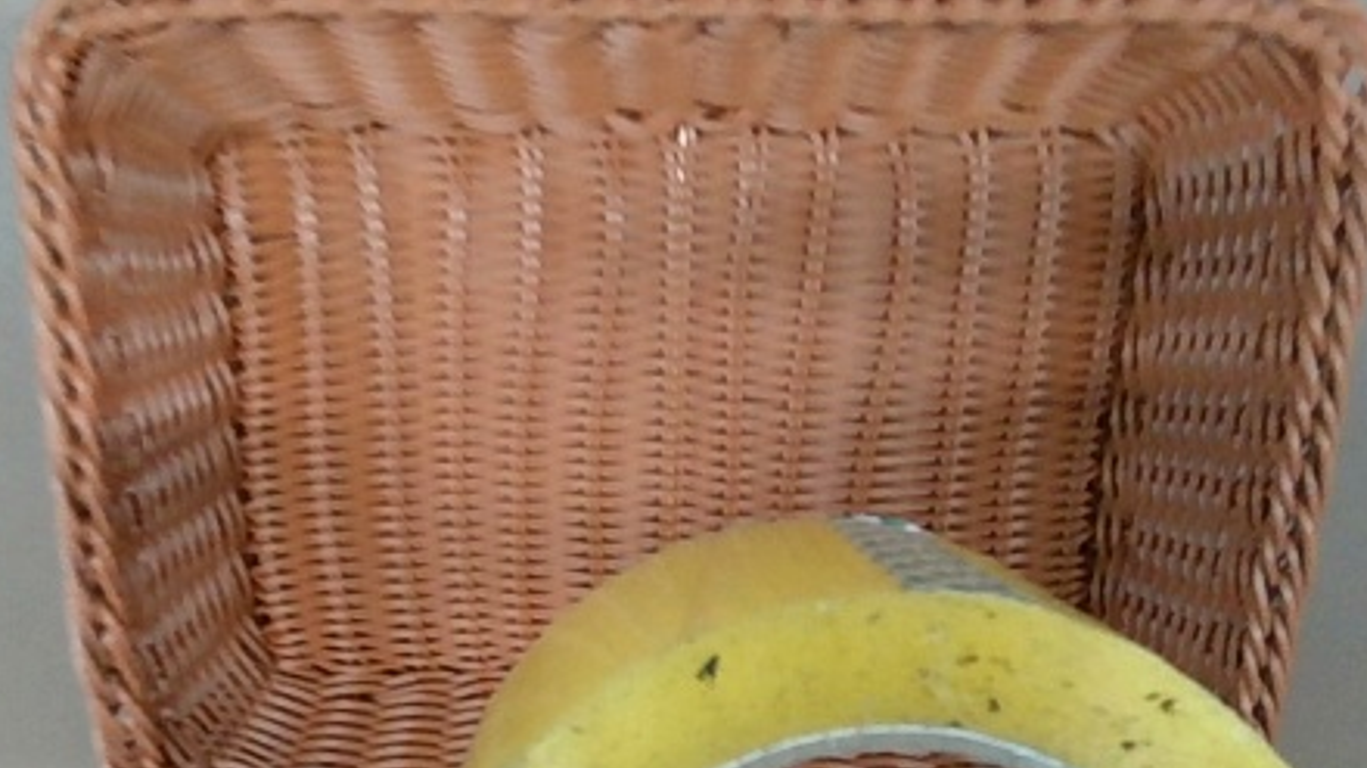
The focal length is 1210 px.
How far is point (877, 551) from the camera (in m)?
0.15
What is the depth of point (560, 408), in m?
0.38
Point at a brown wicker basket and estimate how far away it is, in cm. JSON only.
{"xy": [467, 281], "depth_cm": 36.7}
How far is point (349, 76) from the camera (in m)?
0.33
